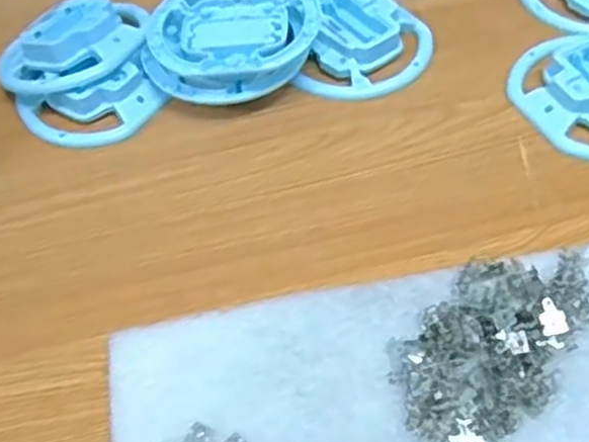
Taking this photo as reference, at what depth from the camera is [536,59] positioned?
492mm

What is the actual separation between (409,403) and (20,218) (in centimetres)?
24.3

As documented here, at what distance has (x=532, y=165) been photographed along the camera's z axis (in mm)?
439

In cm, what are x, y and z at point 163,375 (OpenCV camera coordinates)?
(-6.3, 7.4, 35.3)

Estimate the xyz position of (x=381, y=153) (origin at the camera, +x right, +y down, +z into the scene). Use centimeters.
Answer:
(5.1, -4.0, 44.9)

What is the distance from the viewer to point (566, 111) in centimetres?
45.4

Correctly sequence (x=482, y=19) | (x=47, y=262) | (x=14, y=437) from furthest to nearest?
(x=482, y=19) → (x=47, y=262) → (x=14, y=437)

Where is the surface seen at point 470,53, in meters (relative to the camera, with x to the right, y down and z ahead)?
(0.115, -0.110, 0.504)

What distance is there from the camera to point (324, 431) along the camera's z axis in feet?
1.10

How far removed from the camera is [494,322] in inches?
14.01

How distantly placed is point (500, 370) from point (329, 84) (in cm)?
22.2

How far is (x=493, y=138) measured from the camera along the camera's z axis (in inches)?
17.90

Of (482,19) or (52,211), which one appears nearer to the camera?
(52,211)

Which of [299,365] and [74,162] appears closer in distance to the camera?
[299,365]

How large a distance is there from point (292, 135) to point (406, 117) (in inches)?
2.79

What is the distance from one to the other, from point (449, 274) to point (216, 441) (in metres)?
0.14

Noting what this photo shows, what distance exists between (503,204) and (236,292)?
0.515 ft

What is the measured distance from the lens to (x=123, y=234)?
41.9 centimetres

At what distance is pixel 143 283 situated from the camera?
1.305 feet

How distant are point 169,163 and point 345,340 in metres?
0.17

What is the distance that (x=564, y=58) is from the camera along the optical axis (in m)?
0.47

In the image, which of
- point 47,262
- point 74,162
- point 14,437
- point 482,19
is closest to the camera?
point 14,437
